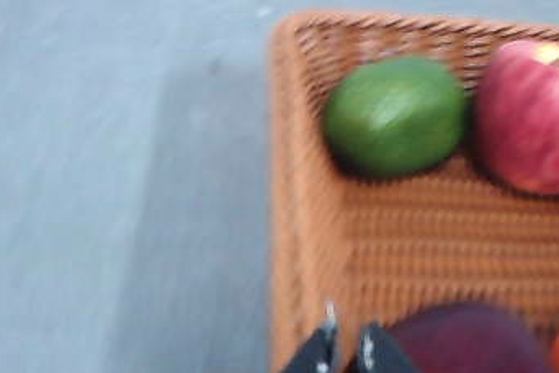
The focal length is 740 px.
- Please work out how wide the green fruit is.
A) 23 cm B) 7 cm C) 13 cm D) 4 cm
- B
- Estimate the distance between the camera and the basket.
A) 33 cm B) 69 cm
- A
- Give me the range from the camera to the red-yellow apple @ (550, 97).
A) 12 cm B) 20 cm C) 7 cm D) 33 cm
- D
